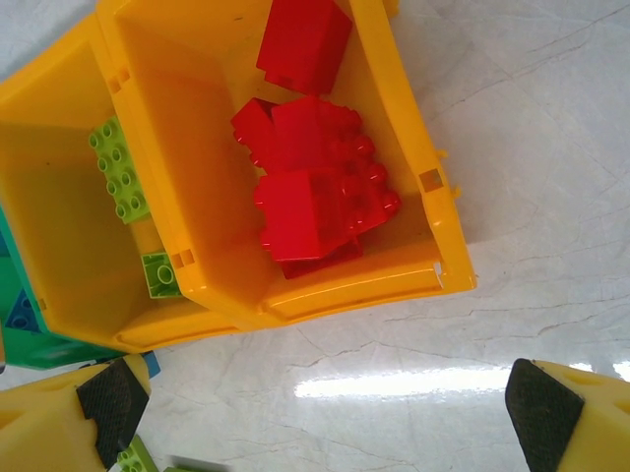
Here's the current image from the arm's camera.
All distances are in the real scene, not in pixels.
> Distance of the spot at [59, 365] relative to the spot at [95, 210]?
143 mm.
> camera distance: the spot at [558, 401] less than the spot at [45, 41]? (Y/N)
Y.
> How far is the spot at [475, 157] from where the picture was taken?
198 mm.
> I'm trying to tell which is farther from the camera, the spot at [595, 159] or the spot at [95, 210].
The spot at [95, 210].
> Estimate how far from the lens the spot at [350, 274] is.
193 mm.
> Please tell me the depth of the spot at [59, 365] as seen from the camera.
318 mm.
